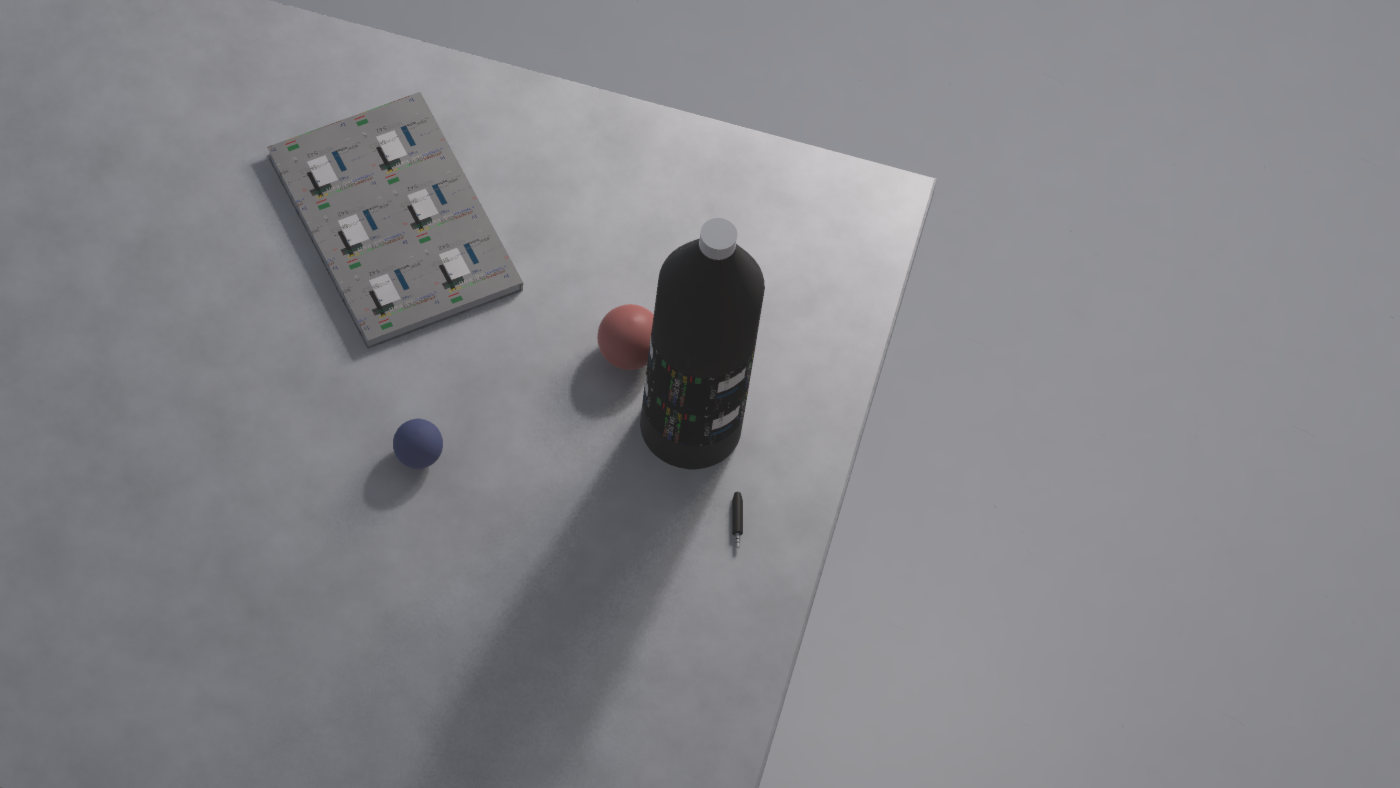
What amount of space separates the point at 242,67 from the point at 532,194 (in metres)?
0.29

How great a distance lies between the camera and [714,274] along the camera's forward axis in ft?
13.34

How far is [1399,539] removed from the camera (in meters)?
5.15

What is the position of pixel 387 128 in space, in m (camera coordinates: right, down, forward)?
(-0.276, -0.235, 4.429)

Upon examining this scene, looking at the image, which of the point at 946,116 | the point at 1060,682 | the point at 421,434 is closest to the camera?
the point at 421,434

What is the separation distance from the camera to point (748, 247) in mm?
4413

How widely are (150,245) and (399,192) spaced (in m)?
0.22

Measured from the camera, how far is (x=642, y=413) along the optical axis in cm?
428.8

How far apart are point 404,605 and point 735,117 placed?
4.152 feet

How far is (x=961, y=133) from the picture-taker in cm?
535.9

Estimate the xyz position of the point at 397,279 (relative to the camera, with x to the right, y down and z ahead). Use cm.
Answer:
(-26.3, -9.9, 435.2)

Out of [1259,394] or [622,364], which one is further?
[1259,394]

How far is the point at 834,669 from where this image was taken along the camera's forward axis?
5023 mm

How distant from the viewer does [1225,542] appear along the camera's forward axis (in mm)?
5130

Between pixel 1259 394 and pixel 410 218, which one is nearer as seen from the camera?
pixel 410 218

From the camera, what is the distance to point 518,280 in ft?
14.31

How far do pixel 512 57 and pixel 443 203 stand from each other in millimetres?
990
